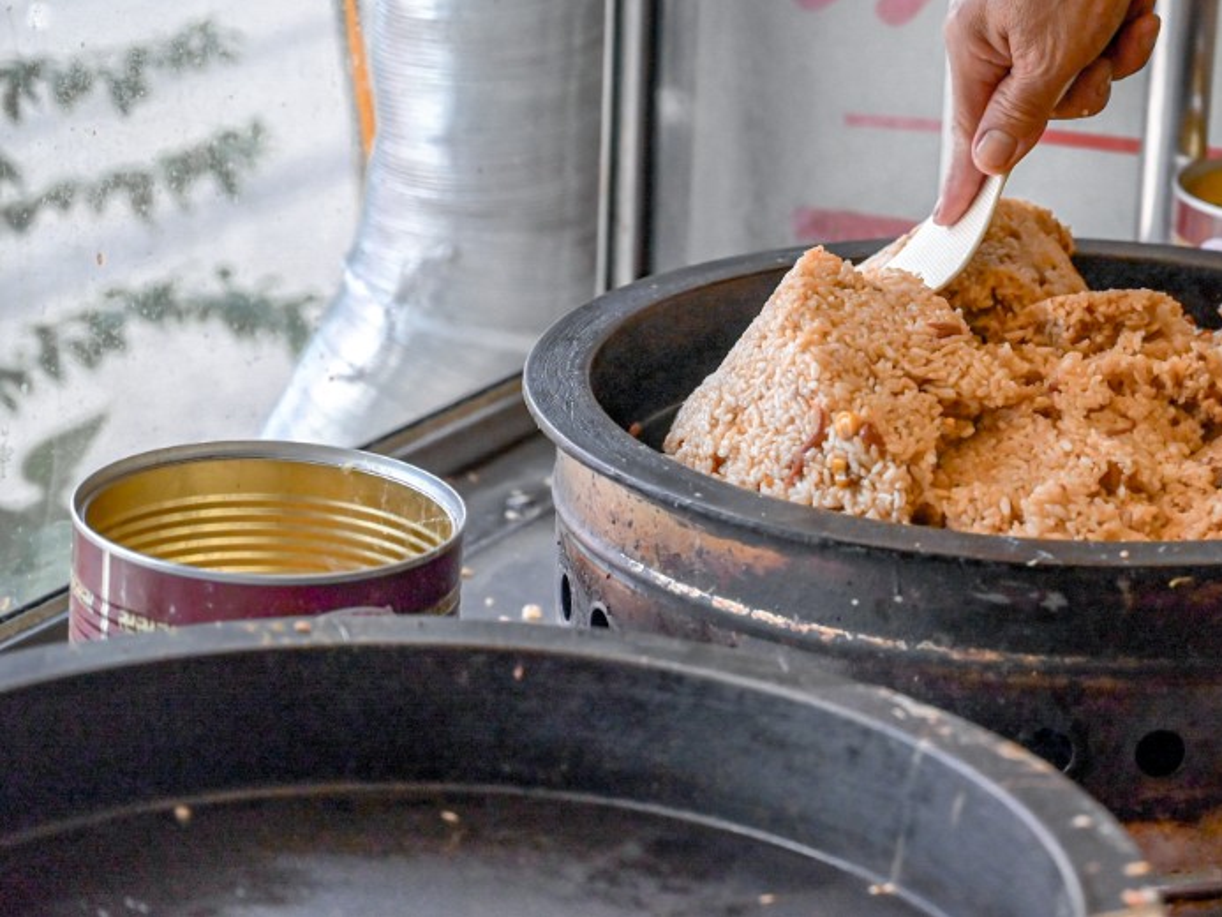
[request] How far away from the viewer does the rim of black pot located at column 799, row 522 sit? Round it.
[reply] about 124 cm
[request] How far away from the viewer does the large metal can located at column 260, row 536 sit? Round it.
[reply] about 139 cm
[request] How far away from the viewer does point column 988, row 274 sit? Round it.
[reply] about 147 cm
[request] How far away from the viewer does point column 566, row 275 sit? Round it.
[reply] about 209 cm
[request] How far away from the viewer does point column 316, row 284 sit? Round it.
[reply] about 201 cm
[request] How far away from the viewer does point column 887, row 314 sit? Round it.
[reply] about 139 cm
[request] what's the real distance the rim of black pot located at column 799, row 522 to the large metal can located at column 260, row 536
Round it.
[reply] about 28 cm
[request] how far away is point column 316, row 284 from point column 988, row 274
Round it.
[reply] about 68 cm
